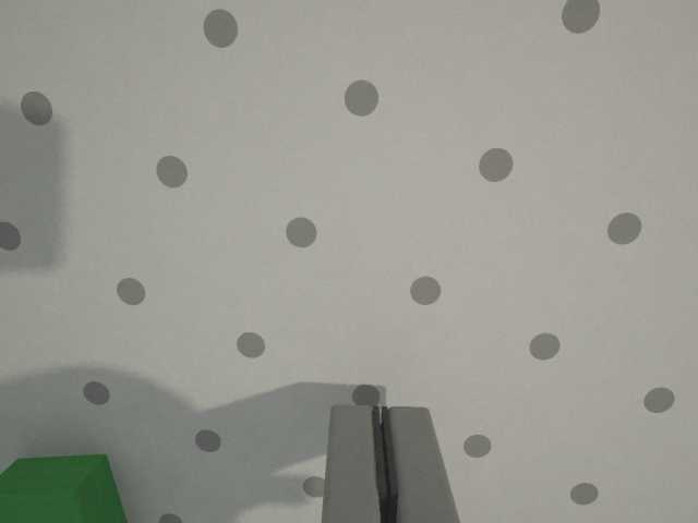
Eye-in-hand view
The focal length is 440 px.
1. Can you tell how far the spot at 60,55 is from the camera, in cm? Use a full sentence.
The camera is separated from the spot at 60,55 by 12.3 centimeters.
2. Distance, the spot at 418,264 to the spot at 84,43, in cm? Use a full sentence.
The actual distance between the spot at 418,264 and the spot at 84,43 is close to 11.4 centimeters.
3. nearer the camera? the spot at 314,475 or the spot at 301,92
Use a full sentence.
When the spot at 314,475 and the spot at 301,92 are compared by distance to the camera, the closer is the spot at 301,92.
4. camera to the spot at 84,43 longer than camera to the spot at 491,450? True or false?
false
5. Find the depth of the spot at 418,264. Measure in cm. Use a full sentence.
The camera is separated from the spot at 418,264 by 13.4 centimeters.
